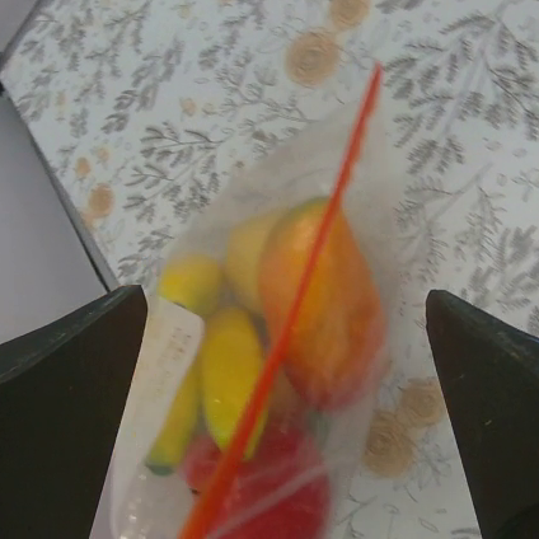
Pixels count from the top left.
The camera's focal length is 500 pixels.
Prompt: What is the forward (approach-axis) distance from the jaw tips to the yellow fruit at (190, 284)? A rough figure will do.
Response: approx. 6 centimeters

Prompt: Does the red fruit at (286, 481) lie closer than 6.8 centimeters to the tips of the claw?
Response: no

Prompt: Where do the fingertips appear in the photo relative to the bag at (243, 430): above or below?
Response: above

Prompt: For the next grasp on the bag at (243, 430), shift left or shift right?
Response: left

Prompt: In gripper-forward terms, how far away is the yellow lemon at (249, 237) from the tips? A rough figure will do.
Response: approx. 10 centimeters

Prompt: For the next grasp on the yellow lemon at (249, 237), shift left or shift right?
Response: left

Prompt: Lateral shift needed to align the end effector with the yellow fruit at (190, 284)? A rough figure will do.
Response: left 5 centimeters

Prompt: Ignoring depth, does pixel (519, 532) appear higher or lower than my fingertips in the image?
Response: lower

